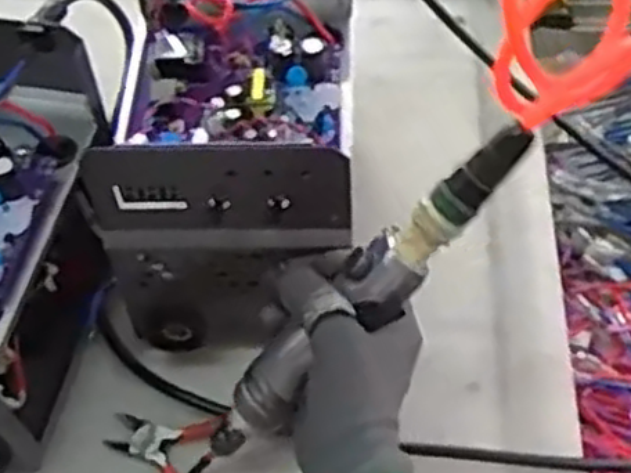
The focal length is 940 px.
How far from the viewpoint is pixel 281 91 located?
59.2cm

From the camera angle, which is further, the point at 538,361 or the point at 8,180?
the point at 538,361

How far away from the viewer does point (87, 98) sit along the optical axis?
0.62m

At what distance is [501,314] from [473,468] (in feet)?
0.40

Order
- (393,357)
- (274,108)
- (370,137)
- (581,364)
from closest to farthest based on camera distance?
(393,357), (274,108), (581,364), (370,137)

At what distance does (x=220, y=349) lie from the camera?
0.66 metres

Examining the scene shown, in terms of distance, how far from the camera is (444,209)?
49.4 centimetres

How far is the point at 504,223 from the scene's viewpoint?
713mm

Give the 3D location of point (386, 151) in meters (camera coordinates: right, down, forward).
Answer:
(0.063, -0.075, 0.829)

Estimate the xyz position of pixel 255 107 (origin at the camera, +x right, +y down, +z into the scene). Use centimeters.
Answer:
(-3.7, -7.9, 57.6)

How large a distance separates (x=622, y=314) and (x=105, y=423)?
408mm

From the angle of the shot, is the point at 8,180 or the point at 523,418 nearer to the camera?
the point at 8,180

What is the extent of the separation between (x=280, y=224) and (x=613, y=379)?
1.022 ft

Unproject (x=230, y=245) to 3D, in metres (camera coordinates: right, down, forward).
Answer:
(-0.051, 0.005, 0.561)

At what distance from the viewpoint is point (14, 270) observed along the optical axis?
0.54 metres

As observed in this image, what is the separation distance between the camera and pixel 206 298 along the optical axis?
615mm

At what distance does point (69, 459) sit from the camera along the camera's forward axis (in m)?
0.61

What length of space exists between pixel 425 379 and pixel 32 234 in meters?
0.28

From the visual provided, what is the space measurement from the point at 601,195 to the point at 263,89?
1.152 ft

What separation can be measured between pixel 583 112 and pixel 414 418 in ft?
1.22

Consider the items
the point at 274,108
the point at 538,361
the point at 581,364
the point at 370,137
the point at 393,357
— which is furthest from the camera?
the point at 370,137

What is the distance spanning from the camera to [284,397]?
1.777 feet

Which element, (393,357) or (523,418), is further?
(523,418)
